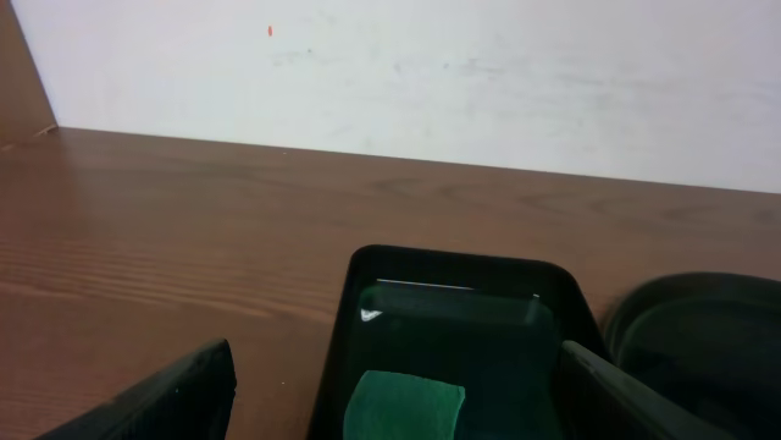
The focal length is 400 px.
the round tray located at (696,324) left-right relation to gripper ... Right
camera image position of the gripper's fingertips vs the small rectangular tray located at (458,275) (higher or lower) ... Lower
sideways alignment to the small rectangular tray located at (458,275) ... Right 0.058m
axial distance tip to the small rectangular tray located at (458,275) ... 0.226m
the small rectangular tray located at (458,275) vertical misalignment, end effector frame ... Down 0.128m
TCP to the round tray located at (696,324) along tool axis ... 0.196m
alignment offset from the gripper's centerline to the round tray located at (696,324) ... Right 0.263m; down 0.158m
